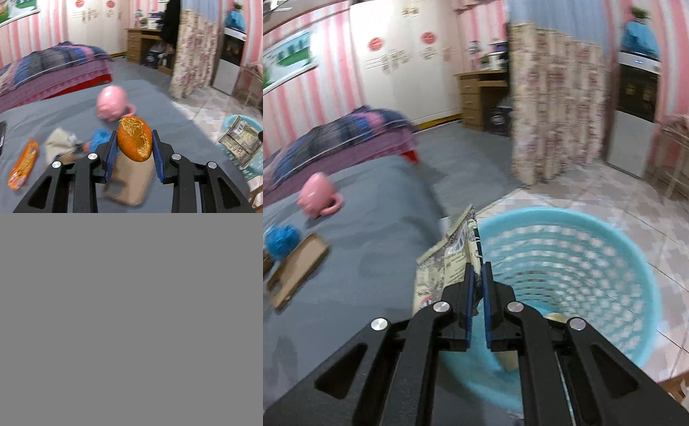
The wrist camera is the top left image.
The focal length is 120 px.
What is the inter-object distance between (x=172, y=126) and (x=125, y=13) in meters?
3.162

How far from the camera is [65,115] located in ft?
1.060

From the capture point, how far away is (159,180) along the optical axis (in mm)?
193

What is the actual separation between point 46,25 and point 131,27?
6.999 feet

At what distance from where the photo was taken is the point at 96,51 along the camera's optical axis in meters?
1.135

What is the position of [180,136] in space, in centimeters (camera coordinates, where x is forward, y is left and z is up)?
(27.4, -11.8, -7.5)

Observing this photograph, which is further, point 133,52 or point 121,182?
point 133,52

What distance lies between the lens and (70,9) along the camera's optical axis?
156.9 centimetres

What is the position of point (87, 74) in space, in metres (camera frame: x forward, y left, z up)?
(1.143, 0.447, 0.318)

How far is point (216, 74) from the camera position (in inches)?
57.82

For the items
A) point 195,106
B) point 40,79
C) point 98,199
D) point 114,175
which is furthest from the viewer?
point 195,106

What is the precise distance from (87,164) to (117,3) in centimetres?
322.0

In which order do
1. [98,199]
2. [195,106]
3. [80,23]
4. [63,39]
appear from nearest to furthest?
1. [98,199]
2. [195,106]
3. [80,23]
4. [63,39]

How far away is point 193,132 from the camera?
286 millimetres

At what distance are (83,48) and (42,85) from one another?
0.578m

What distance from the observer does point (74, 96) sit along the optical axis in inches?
16.01

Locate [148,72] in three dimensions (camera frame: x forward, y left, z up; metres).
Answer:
(1.974, -0.287, 0.565)

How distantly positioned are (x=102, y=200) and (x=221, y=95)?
1906mm

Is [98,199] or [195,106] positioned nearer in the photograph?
[98,199]

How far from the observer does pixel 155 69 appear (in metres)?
2.113

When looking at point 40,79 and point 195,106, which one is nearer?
point 40,79

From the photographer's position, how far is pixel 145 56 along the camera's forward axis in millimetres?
2242

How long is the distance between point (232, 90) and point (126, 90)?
181.7cm
